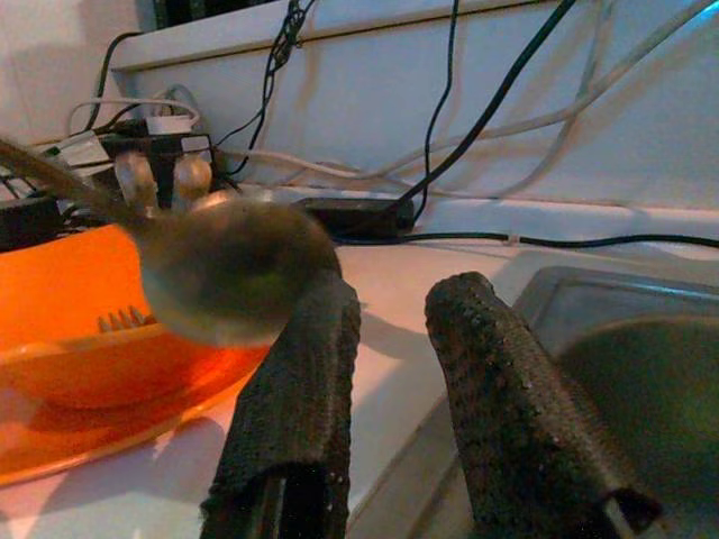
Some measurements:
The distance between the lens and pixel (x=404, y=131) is 17 in.
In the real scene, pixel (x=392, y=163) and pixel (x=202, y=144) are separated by 10 in, point to point.
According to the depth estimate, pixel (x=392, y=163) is 18 in from the camera.
